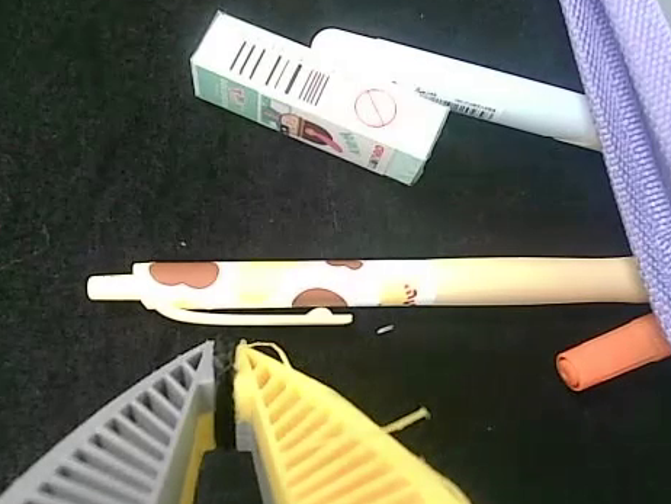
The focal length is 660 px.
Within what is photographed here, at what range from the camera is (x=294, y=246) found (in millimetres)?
165

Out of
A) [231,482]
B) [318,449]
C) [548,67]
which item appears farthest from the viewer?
[548,67]

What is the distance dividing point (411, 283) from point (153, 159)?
73mm

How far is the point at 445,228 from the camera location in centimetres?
16.9

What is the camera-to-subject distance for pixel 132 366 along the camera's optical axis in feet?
0.501

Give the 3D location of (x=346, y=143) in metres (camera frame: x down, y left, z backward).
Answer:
(-0.027, -0.003, -0.166)

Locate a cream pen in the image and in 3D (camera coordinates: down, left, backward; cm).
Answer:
(382, 281), at (0.7, -1.1, -15.6)

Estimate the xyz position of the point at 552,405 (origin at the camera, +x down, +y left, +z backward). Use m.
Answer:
(0.036, -0.051, -0.160)

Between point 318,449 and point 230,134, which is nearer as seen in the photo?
point 318,449

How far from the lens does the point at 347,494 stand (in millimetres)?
93

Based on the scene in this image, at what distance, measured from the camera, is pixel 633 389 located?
0.163 m

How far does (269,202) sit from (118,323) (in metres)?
0.047

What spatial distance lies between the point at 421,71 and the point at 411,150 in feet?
0.079

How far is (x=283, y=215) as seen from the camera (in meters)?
0.166

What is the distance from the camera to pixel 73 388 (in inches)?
5.92

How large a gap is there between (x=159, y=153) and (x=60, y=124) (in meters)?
0.027

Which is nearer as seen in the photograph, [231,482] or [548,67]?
[231,482]

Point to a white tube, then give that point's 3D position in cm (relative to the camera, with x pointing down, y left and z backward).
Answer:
(469, 89), at (-4.1, -3.4, -17.1)

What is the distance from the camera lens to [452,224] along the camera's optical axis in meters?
0.170

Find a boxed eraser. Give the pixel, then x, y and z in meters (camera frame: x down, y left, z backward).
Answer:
(317,99), at (-0.037, 0.004, -0.161)
